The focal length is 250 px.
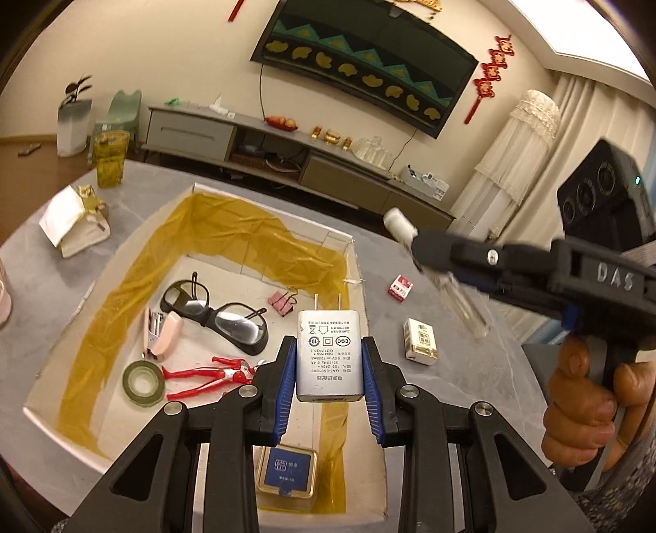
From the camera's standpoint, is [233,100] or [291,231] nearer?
[291,231]

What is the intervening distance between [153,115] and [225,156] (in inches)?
22.28

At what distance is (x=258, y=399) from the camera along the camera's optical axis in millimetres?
75

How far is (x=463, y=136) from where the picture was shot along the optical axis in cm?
152.6

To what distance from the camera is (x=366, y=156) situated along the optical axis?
1.505m

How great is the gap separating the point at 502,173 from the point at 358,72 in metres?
1.174

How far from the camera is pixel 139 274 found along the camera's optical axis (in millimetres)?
193

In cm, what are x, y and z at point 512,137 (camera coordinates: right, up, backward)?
(130.1, 99.0, -120.2)

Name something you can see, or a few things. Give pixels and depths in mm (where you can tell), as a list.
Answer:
- pink binder clip [283,302]: 332 mm
- blue card case [286,472]: 144 mm
- yellow cup [110,158]
- lighter [450,287]
- gift bag [76,219]
- pink stapler [161,334]: 205 mm

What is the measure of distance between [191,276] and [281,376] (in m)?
0.269

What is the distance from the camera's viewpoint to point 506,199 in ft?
4.717

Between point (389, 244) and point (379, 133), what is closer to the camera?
point (389, 244)

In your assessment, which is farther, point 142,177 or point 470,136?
point 470,136

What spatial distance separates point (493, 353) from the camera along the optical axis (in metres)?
0.471

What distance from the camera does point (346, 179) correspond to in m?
1.404

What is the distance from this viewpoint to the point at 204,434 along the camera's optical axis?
0.063 metres

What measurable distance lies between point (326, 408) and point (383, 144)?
1786mm

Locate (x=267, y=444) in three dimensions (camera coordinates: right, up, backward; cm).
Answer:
(-1.9, -5.4, -6.6)
